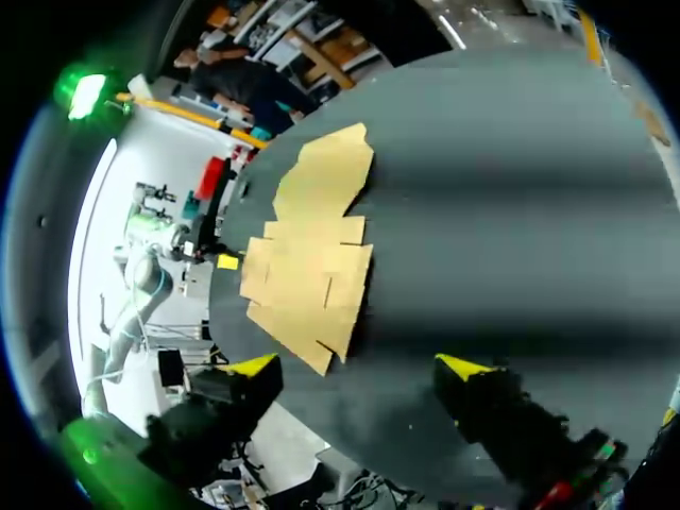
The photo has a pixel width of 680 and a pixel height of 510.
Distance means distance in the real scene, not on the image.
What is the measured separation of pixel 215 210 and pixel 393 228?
1381 mm

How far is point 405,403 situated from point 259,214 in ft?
1.740

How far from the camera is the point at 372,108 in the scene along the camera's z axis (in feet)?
1.074

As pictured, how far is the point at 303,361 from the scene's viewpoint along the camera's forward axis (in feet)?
1.058

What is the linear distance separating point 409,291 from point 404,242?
0.056 metres

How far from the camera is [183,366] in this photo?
1484 millimetres

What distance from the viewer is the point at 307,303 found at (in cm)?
33.5

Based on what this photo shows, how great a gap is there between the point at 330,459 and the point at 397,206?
118.0 cm

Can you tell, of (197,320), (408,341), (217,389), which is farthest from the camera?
(197,320)

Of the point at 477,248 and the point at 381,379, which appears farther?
the point at 381,379

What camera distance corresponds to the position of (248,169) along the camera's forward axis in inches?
28.49

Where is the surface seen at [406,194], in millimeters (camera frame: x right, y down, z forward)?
(63, -95, 255)

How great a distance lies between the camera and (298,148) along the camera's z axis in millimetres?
472

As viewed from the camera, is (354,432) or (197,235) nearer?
(354,432)

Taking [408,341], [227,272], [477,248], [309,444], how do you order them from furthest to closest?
1. [309,444]
2. [227,272]
3. [408,341]
4. [477,248]

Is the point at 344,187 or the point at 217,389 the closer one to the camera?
the point at 217,389

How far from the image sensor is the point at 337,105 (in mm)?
408

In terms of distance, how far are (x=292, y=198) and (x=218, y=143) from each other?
3499mm

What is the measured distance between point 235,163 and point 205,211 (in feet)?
7.576

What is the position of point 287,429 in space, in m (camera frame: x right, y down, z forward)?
(-0.573, 1.333, 1.481)

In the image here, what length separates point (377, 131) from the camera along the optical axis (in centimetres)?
30.6

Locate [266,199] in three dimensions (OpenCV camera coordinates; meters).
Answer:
(-0.230, -0.190, 0.522)

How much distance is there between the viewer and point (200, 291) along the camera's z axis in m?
2.344
